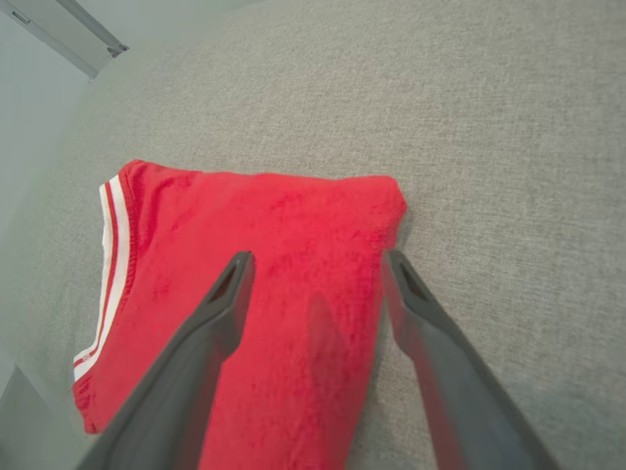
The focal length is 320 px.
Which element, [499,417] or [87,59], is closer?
[499,417]

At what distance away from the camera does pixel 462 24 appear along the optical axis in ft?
0.597

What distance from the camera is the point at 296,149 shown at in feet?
0.664

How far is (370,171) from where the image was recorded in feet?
0.565

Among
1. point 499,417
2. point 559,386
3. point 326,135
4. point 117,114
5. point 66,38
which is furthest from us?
point 66,38

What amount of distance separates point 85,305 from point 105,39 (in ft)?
2.541

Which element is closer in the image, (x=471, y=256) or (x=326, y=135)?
(x=471, y=256)

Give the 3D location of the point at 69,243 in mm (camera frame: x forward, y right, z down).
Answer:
(303, -238, 9)

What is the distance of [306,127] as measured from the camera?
20.5 centimetres

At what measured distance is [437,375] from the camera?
0.228ft

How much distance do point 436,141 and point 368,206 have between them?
0.054 m

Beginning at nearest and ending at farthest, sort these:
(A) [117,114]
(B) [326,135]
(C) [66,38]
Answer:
(B) [326,135] < (A) [117,114] < (C) [66,38]

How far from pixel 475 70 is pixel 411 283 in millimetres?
136

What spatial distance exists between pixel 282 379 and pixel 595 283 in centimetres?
12.6

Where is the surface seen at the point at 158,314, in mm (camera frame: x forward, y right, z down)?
(173, -85, 43)

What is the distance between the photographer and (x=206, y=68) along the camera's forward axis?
29.5cm

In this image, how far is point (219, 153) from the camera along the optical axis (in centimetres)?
23.6

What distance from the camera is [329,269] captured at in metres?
0.141

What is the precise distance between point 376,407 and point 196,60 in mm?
332

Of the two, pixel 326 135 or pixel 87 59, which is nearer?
pixel 326 135

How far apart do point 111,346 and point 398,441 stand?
16.4 cm

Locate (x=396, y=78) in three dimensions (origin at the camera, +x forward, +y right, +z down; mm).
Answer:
(187, 49, -92)

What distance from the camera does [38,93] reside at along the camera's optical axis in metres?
0.671
